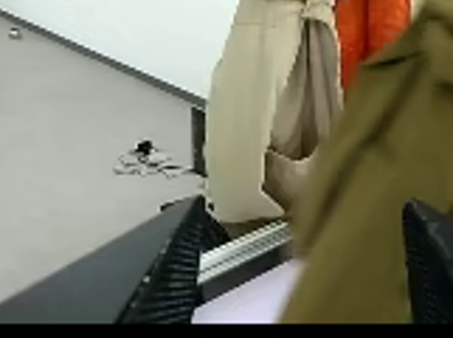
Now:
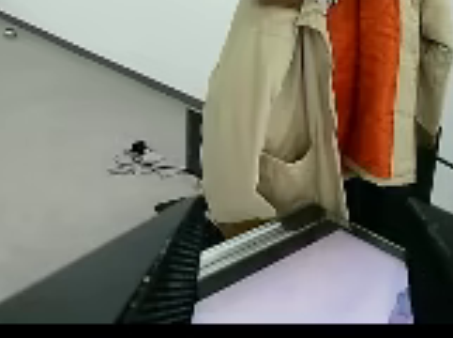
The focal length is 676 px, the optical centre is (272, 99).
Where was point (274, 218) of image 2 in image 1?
[280, 218]
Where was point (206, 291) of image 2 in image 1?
[211, 294]
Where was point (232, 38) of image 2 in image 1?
[235, 31]
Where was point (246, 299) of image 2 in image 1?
[250, 303]
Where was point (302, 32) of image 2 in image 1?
[308, 25]
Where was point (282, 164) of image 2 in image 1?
[288, 162]
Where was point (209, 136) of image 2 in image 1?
[212, 134]
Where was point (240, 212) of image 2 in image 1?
[246, 212]
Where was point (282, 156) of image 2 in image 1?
[288, 153]
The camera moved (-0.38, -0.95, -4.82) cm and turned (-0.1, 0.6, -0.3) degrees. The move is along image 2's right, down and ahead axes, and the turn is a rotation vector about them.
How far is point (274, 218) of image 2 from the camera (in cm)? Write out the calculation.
Match in image 1: (280, 218)
Lens distortion: small
Corrected for the turn = (280, 218) rotated by (0.1, -0.6, 0.3) degrees = (272, 217)
Disparity in x = 272 - 274 = -2 px, too small to triangulate
Estimated depth ≈ 135.7 cm
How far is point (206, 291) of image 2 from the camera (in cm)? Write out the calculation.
Match in image 1: (211, 294)
Lens distortion: small
Corrected for the turn = (211, 294) rotated by (0.1, -0.6, 0.3) degrees = (203, 293)
Disparity in x = 203 - 206 = -3 px, too small to triangulate
Estimated depth ≈ 109.2 cm
